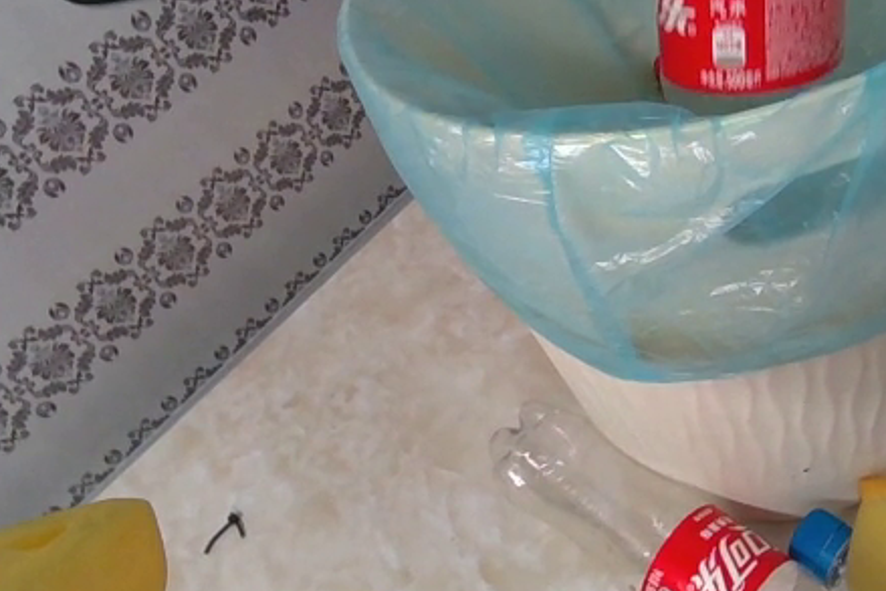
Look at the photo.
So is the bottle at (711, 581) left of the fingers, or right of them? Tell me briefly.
Looks like right.
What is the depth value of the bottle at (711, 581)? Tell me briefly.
Somewhere near 350 millimeters.
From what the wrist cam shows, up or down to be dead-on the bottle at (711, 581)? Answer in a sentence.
It's down.
